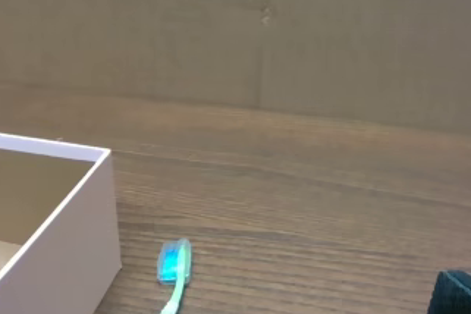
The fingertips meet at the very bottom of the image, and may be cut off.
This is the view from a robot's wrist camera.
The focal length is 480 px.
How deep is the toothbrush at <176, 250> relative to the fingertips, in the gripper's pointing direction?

~23.3 cm

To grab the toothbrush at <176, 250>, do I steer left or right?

Left

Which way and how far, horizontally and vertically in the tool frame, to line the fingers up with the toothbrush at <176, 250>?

1.8 cm to the left, 17.9 cm down

